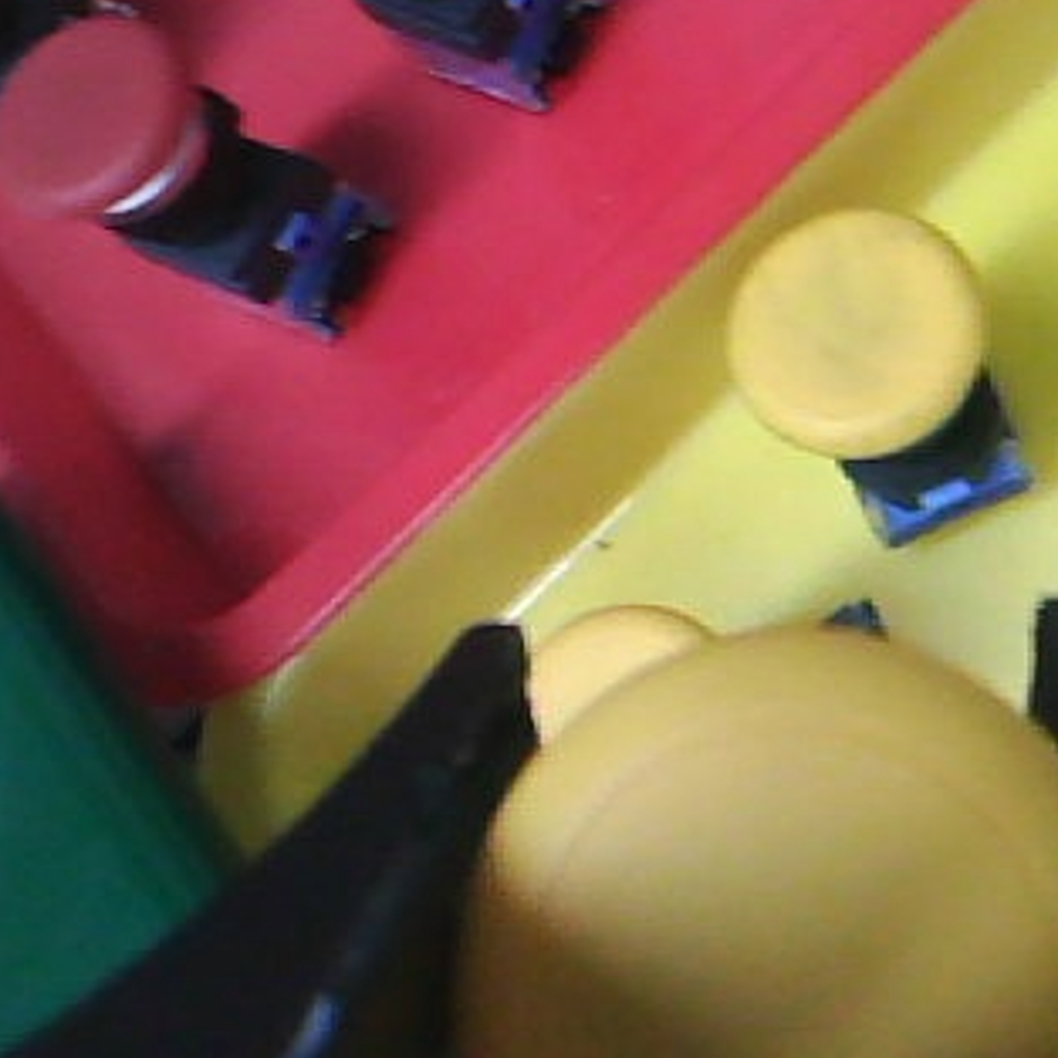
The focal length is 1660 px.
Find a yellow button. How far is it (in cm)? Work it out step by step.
Position in the image: (860, 312)
Edge pixels: (728, 334), (985, 334)
Size in the image = 985 - 728 = 257 px
Real size ≈ 3.8 cm
Distance from the camera = focal length × real size / size in the image = 1660 × 3.8 / 257 = 24.5 cm
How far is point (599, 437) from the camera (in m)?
0.307
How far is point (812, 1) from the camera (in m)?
0.343
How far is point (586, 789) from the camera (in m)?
0.088
